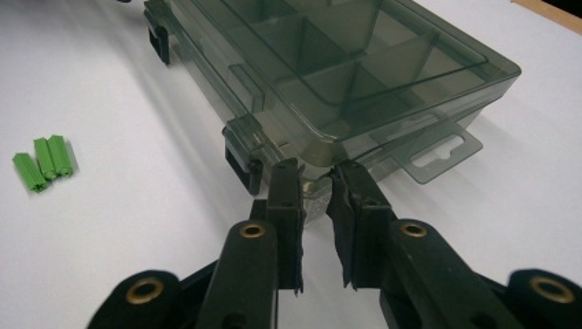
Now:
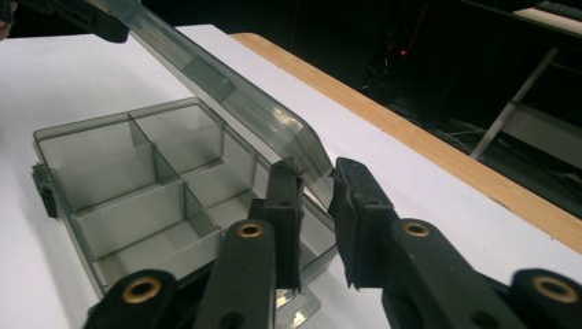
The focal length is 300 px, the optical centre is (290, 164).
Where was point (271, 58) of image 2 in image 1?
out of view
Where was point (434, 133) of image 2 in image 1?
hidden
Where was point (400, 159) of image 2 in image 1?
[537, 32]
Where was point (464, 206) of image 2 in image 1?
out of view
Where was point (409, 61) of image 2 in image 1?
out of view
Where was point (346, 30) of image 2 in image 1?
out of view
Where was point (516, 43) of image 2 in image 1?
out of view
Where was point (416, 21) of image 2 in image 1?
out of view
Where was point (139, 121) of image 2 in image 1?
out of view
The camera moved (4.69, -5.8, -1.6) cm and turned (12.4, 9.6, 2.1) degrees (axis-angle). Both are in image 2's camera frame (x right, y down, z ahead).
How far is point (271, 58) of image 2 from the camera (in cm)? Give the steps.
Same point in image 1: out of view, so can't triangulate
Estimated depth ~ 55.0 cm
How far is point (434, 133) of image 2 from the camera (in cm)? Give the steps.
Same point in image 1: hidden, so can't triangulate
Estimated depth ~ 176.5 cm
